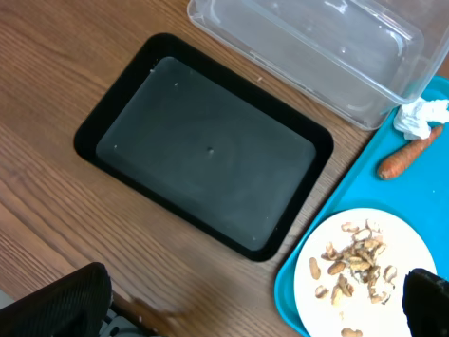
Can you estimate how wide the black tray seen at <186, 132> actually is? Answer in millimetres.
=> 191mm
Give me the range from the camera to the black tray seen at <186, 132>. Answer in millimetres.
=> 399mm
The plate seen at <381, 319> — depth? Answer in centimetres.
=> 38.3cm
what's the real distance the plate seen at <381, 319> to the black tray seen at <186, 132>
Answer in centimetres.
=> 34.2cm
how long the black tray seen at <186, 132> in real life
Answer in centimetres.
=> 27.5cm
